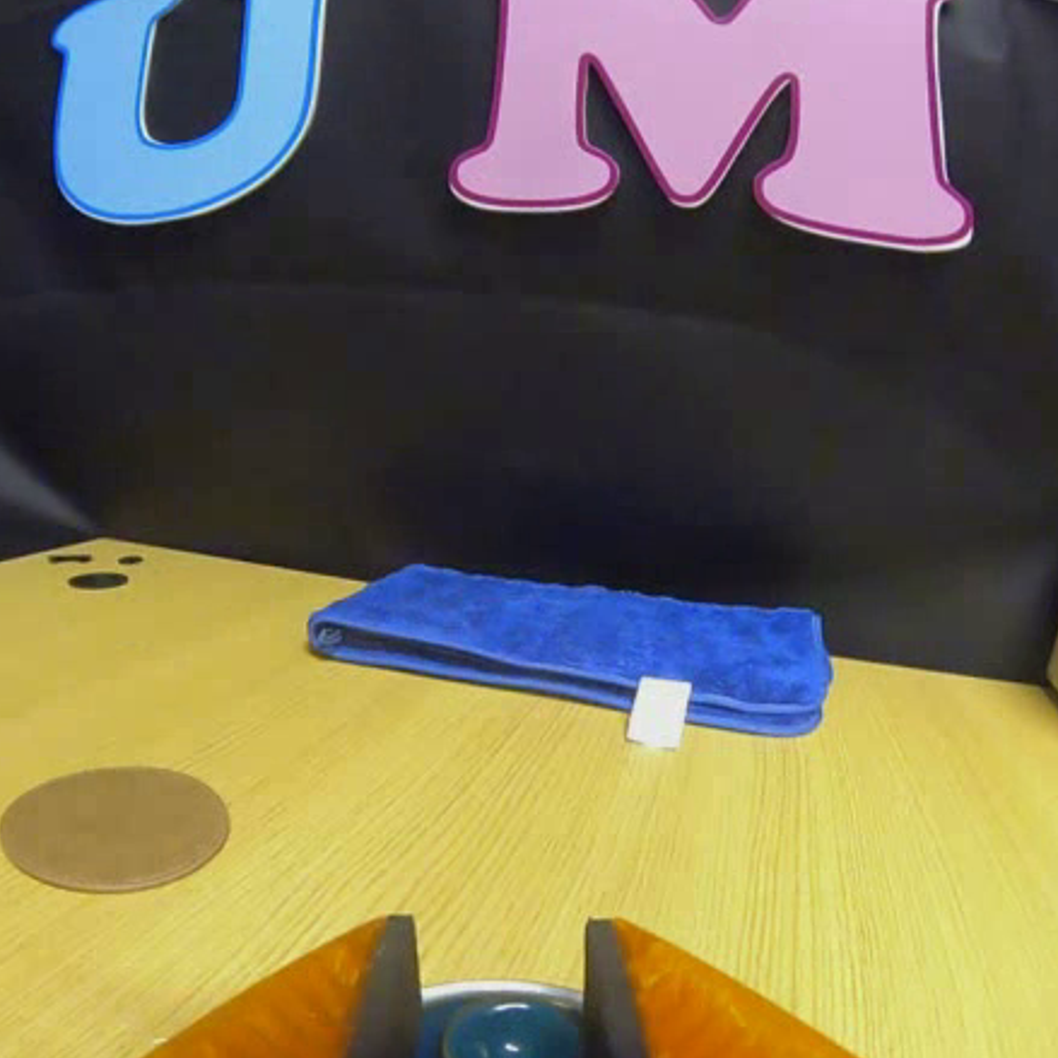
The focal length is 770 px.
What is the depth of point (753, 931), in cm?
25.9
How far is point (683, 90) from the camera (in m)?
0.439
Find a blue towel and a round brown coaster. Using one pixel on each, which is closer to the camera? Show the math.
Blue towel: pixel (569, 639), depth ≈ 56.1 cm
Round brown coaster: pixel (109, 827), depth ≈ 28.1 cm
Compare the depths: 28.1 < 56.1
Answer: round brown coaster
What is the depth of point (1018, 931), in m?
0.246
